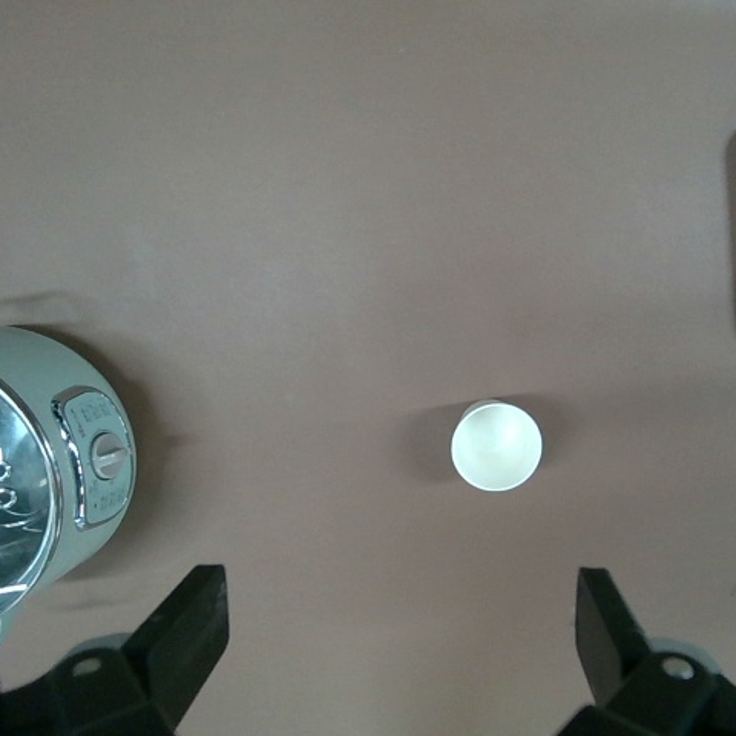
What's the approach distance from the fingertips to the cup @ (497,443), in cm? roughly 37.1cm
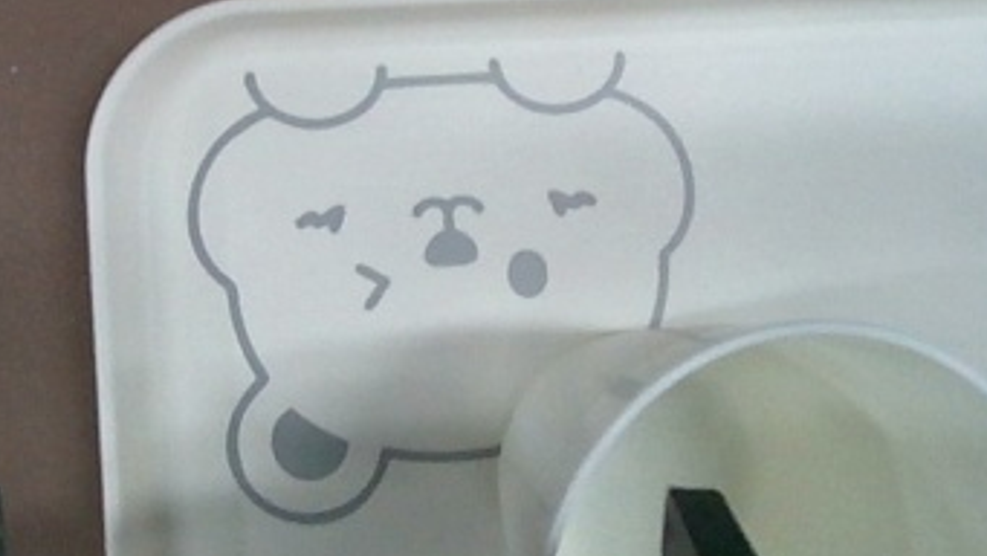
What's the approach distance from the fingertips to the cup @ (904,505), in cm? roughly 3.9cm
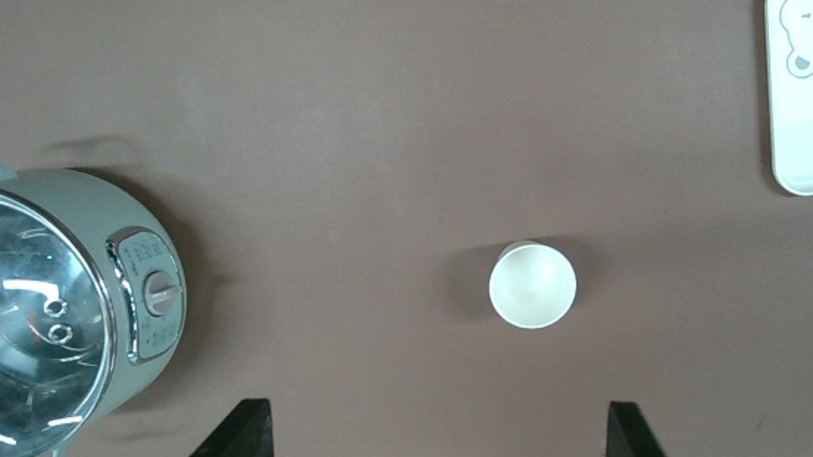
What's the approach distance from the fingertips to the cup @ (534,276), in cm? roughly 37.3cm
